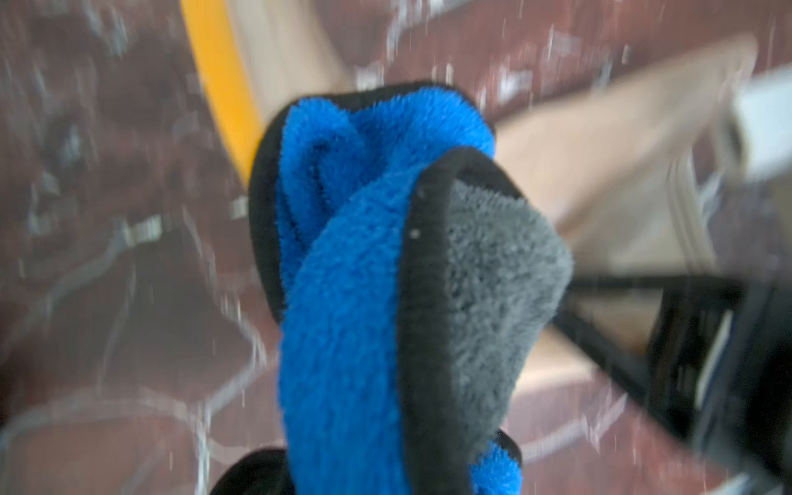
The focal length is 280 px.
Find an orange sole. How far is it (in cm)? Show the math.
Location: (221, 86)
Edge pixels: (205, 95), (248, 82)
Apparent size = sqrt((248 - 205)^2 + (95 - 82)^2) = 45 px
Real size: about 2.5 cm
Depth = focal length * real size / apparent size = 280 * 2.5 / 45 = 15.6 cm
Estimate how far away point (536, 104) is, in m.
0.180
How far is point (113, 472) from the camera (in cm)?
15.8
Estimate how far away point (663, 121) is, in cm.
19.1
